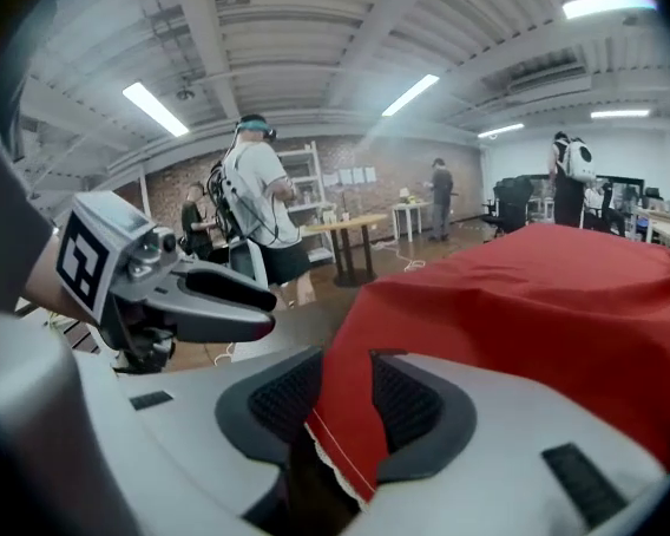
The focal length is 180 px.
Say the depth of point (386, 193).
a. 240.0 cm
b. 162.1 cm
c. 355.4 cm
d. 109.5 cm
c.
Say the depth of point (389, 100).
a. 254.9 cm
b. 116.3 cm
a.
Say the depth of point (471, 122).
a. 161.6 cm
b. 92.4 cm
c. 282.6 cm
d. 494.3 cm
c.
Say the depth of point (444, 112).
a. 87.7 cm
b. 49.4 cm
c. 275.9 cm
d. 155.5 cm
c.
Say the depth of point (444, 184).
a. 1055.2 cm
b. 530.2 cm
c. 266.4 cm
c.
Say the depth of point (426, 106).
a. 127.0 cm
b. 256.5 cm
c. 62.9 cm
b.
